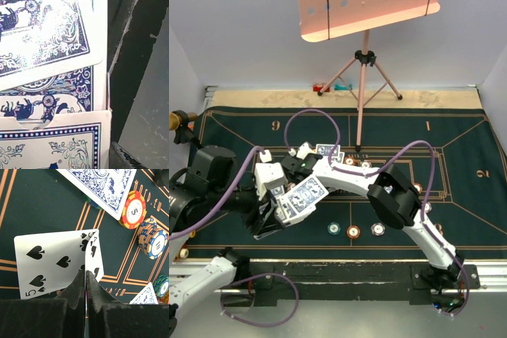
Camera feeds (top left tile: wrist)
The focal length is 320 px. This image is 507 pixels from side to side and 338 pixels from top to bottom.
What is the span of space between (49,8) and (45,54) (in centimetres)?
1.8

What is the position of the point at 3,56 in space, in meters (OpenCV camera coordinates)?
(-0.031, -0.010, 0.118)

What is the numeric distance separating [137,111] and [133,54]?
8.0 centimetres

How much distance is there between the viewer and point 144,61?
1.514 ft

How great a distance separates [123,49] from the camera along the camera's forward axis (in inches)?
17.83

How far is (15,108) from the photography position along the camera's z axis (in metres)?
0.120

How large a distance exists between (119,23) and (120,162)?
35.9 cm

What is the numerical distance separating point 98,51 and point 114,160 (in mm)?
44

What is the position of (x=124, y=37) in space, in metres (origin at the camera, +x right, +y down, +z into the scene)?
(0.055, -0.065, 0.455)

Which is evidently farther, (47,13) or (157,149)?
(157,149)

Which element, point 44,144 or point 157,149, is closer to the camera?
point 44,144

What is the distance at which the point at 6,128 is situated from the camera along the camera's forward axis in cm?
11.6

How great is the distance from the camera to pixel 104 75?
0.439ft

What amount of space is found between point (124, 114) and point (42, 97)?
1.088 feet

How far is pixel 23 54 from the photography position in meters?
0.120

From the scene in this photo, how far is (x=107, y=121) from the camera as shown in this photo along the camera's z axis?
0.427ft

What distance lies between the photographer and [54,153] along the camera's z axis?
0.122 m

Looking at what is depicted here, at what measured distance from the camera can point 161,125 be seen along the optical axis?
46.2cm

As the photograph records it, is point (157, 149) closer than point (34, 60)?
No

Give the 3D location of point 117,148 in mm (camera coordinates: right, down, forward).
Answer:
(13, 26, 130)
